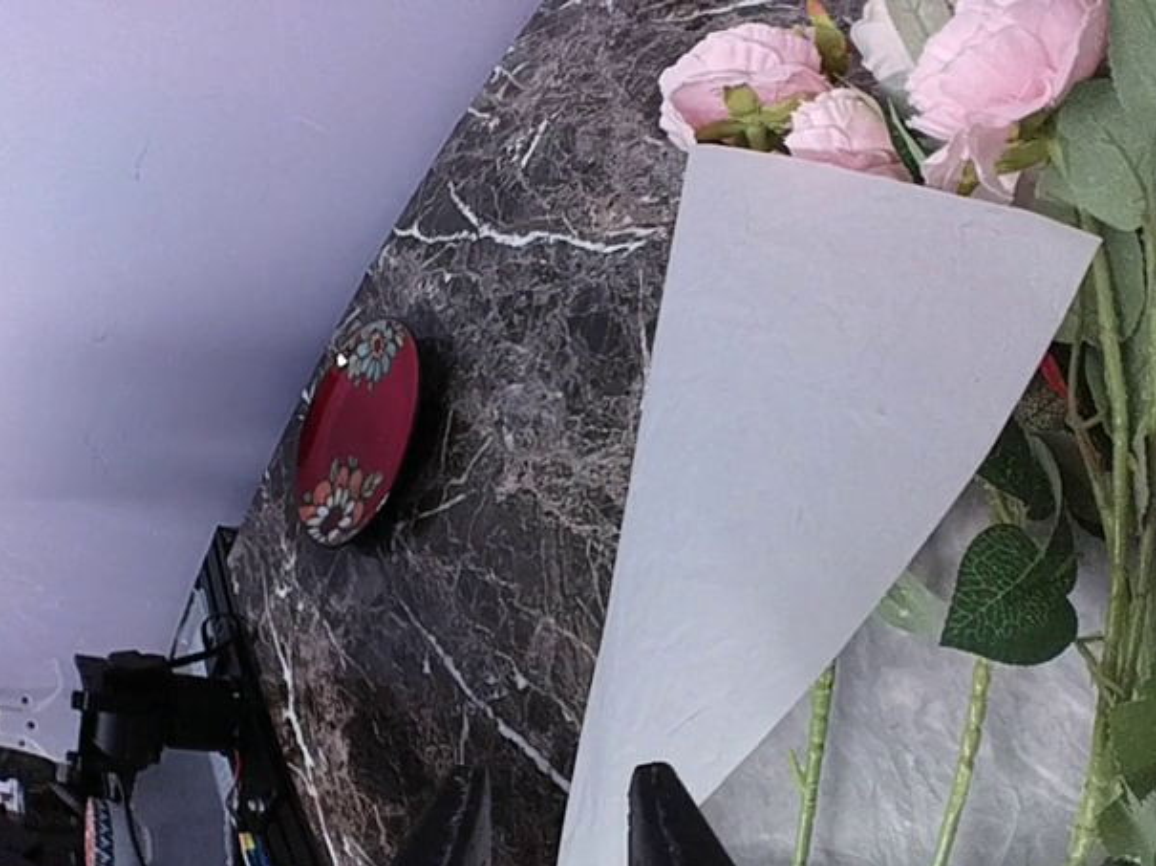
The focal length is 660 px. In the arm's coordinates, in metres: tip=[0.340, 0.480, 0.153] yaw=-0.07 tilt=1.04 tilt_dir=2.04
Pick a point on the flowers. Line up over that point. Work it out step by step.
Flowers: at (977, 77)
Spot straight below the gripper: (818, 741)
Gap right in the image ≈ 0.094 m
Gap up in the image ≈ 0.127 m
Image right, in the arm's axes = (cos(yaw), sin(yaw)) = (cos(-0.07), sin(-0.07)) = (0.998, -0.070)
Image up, in the arm's axes = (-sin(yaw), cos(yaw)) = (0.070, 0.998)
Move = gap right · image right + gap up · image up = 0.094 · (0.998, -0.070) + 0.127 · (0.070, 0.998) = (0.103, 0.120) m
Goal = tip + move = (0.340, 0.480) + (0.103, 0.120) = (0.443, 0.600) m
Distance to move = √(0.103² + 0.120²) = 0.158 m
Already lined up (within 0.02 m)? 0.158 ≥ 0.02, so no
